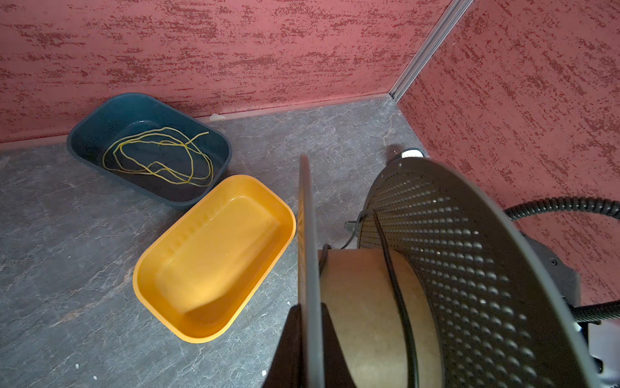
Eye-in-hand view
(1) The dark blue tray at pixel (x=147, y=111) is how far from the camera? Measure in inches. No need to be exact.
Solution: Its depth is about 18 in.
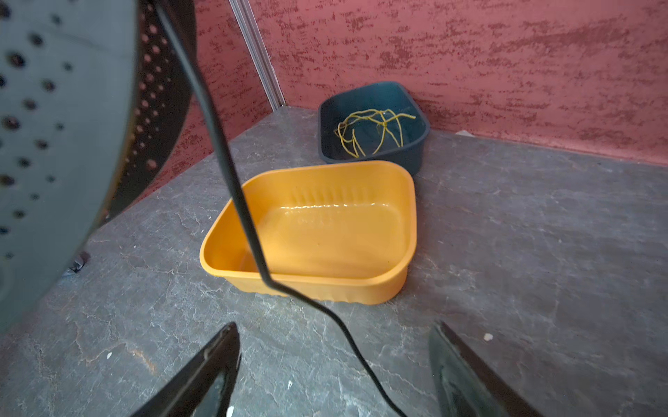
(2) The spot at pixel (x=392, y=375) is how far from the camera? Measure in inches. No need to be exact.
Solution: Its depth is about 8 in.
